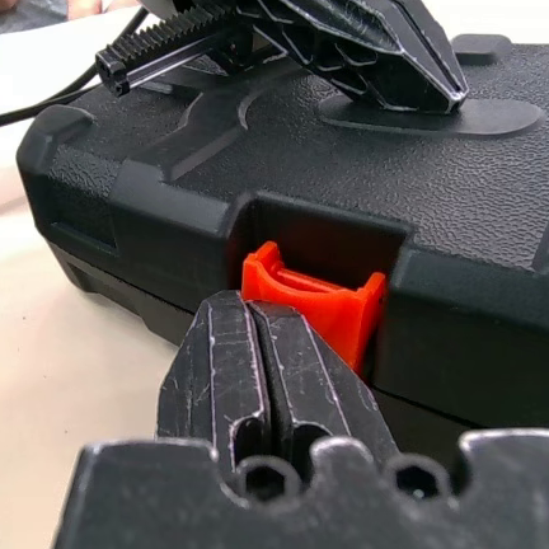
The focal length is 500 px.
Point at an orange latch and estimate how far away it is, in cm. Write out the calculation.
Location: (311, 300)
Opposite edges: (241, 278), (377, 326)
Apparent size = √((377 - 241)² + (326 - 278)²) = 144 px
True size ≈ 2.8 cm
Depth = focal length × true size / apparent size = 500 × 2.8 / 144 = 9.7 cm
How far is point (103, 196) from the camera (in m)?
0.137
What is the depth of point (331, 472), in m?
0.050
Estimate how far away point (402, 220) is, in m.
0.100
